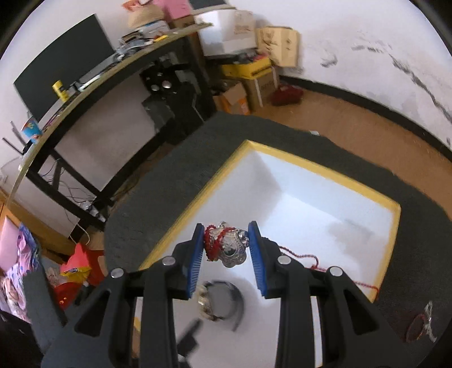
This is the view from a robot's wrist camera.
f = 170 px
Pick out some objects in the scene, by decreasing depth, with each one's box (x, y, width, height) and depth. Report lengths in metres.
1. brown cardboard box: [240, 68, 39, 44], 1.133 m
2. brown cardboard box: [213, 80, 37, 35], 1.035 m
3. yellow box: [221, 57, 50, 22], 0.944 m
4. white box with yellow rim: [143, 141, 258, 227], 0.284 m

